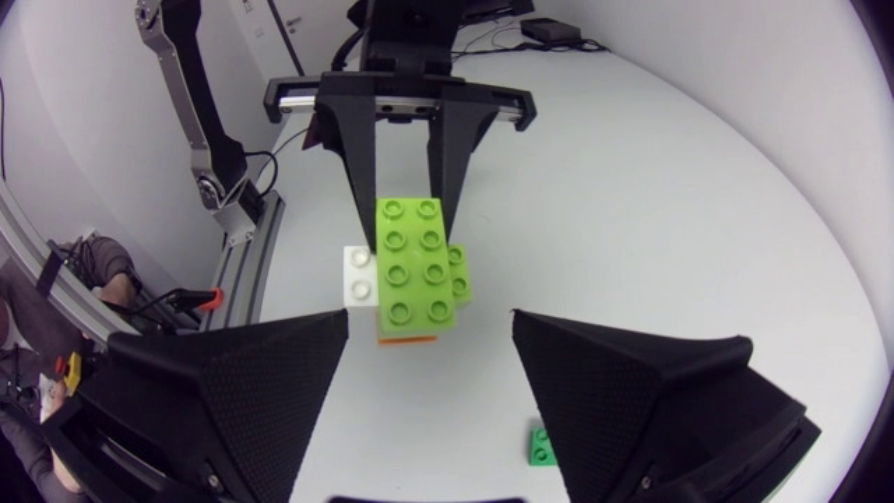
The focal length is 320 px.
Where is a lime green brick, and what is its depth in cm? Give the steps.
Pixel: (416, 305)
Edges: (378, 268), (448, 265)
Size in the image = √((448 - 378)² + (268 - 265)²) = 70 px
True size ≈ 2.9 cm
Distance = focal length · true size / size in the image = 320 · 2.9 / 70 = 13.3 cm
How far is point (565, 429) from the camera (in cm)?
7.4
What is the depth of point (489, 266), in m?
0.338
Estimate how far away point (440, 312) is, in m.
0.128
